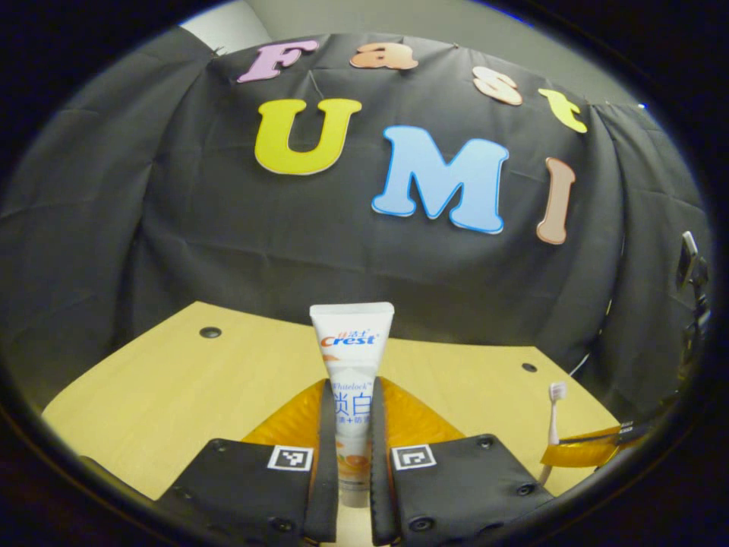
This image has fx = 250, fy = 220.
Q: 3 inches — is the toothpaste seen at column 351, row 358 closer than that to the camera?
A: no
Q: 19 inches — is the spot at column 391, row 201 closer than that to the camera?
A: no
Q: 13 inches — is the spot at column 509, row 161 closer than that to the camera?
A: no
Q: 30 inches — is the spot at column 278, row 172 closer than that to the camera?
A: yes
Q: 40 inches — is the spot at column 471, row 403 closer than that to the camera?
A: yes
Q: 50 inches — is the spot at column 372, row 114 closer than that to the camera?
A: yes
